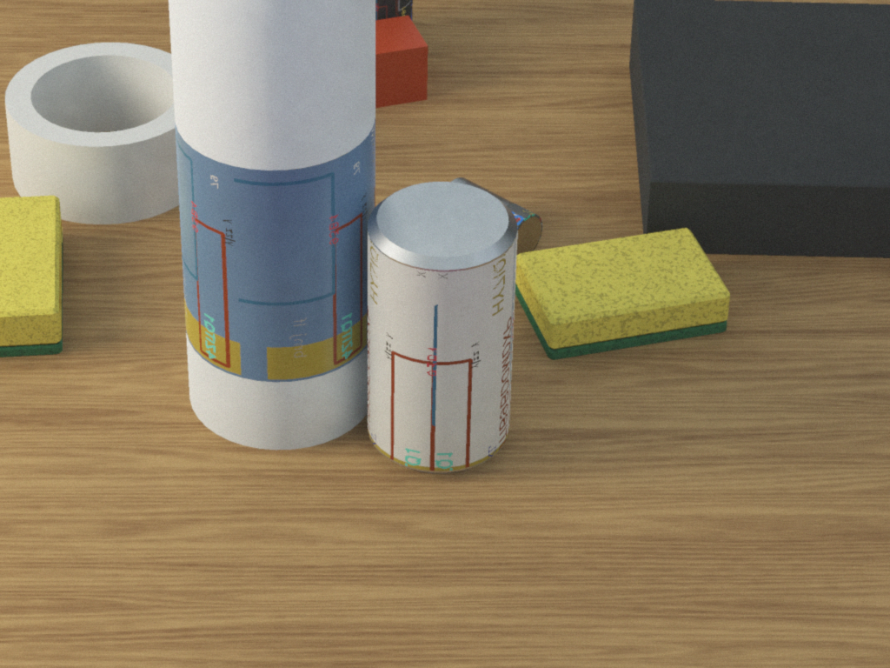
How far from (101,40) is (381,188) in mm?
220

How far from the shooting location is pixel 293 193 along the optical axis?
1110mm

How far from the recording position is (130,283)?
1296mm

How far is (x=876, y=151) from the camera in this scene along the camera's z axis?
4.341 ft

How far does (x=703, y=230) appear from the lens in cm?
131.6

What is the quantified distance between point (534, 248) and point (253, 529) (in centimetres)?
25.2

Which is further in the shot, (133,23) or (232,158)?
(133,23)

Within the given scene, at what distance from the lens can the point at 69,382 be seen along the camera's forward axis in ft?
4.042

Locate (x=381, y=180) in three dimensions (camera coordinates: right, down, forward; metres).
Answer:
(-0.034, -0.082, 1.374)

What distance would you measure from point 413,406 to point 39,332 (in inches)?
7.90

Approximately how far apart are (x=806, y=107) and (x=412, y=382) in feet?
1.060

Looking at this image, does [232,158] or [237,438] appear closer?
[232,158]

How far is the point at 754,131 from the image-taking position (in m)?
1.336

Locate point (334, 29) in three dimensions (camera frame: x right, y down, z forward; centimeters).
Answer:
(-4.6, -12.6, 107.0)

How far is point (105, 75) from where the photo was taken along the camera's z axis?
1.386 meters

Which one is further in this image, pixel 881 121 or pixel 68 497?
pixel 881 121

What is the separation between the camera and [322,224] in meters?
1.125
